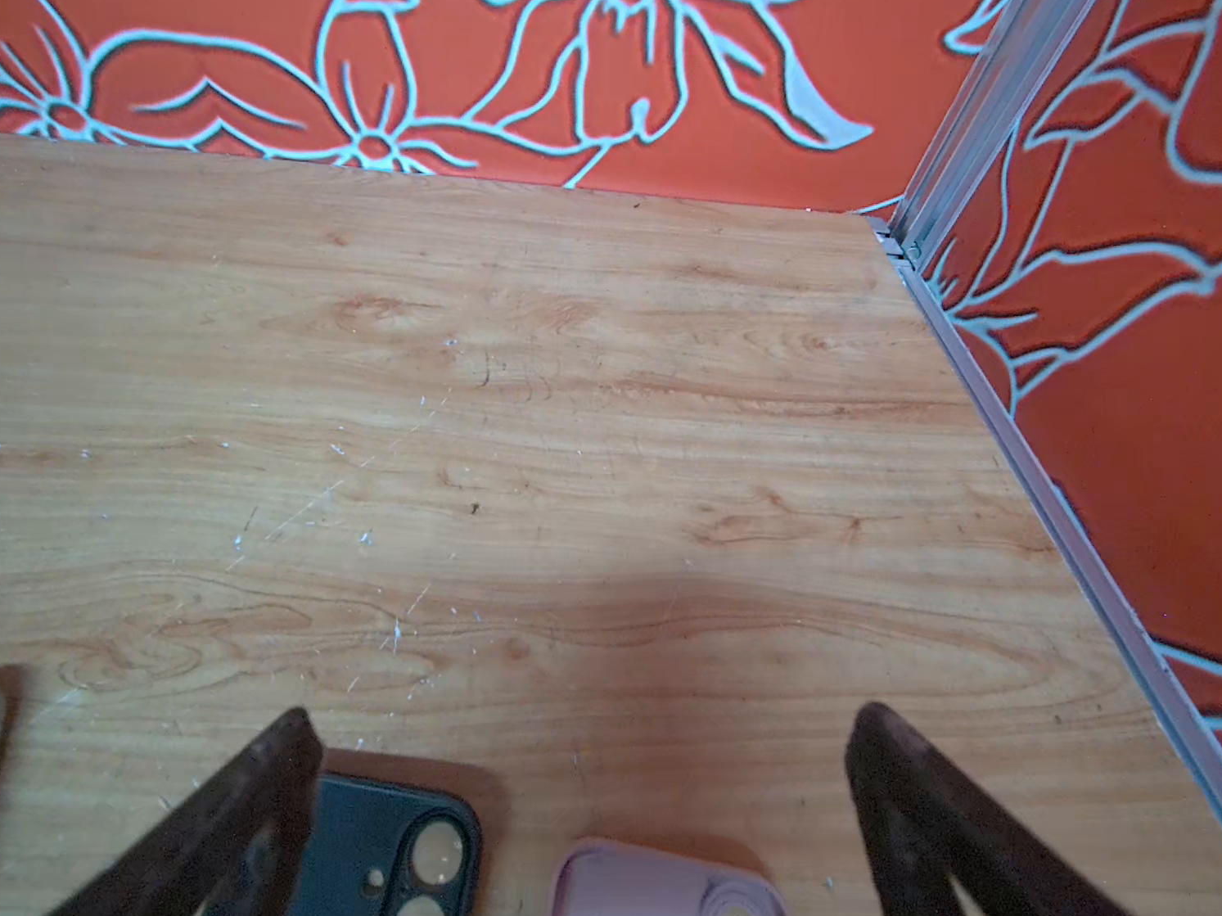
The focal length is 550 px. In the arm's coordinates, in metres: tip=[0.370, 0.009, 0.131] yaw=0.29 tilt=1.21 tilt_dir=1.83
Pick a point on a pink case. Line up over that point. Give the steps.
Pink case: pixel (616, 882)
Where the gripper would land: (560, 845)
Error right in the picture ≈ 0.018 m
Error up in the picture ≈ -0.009 m
Picture right, in the arm's axes = (cos(yaw), sin(yaw)) = (cos(0.29), sin(0.29)) = (0.958, 0.286)
Picture up, in the arm's axes = (-sin(yaw), cos(yaw)) = (-0.286, 0.958)
Move = error right × picture right + error up × picture up = 0.018 × (0.958, 0.286) + (-0.009) × (-0.286, 0.958) = (0.020, -0.003) m
Target = tip + move = (0.370, 0.009) + (0.020, -0.003) = (0.390, 0.006) m
Distance to move = √(0.020² + (-0.003)²) = 0.02022 m
Lined up to begin with (within 0.02 m)? 0.02022 ≥ 0.02, so no
